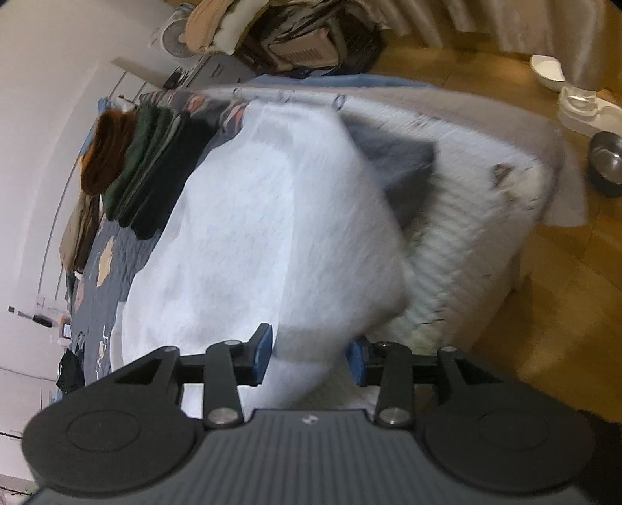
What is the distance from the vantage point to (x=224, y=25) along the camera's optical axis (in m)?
0.934

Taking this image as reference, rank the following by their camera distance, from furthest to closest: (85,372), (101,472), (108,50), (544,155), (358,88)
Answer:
(108,50) > (85,372) > (358,88) > (544,155) > (101,472)

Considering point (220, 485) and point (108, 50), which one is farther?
point (108, 50)

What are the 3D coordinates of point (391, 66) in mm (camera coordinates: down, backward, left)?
(-702, -917, -301)

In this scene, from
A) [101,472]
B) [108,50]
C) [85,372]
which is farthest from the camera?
[108,50]

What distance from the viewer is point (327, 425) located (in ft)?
0.166

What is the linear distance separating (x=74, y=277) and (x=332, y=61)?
195.3 cm

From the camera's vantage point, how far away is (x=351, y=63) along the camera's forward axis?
3.065 ft

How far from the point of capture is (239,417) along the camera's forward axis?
5.2 centimetres

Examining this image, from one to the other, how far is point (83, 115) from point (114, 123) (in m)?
1.389

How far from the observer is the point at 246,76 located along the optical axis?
1460 mm

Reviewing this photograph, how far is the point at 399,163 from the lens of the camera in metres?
0.220

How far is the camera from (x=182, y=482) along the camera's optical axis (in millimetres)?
33

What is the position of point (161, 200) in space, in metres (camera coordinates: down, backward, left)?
(-0.101, -0.508, 0.285)

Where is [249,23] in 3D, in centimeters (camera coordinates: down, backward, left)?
(-94.7, -92.4, 25.2)

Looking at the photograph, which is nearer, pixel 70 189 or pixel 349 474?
pixel 349 474

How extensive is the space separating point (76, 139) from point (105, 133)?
54.88 inches

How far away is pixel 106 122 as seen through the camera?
0.420 metres

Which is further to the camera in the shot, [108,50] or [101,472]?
[108,50]

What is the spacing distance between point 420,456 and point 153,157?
56.3 centimetres

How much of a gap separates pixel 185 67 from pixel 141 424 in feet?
5.878

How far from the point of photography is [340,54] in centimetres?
87.3

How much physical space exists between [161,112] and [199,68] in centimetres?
119.6
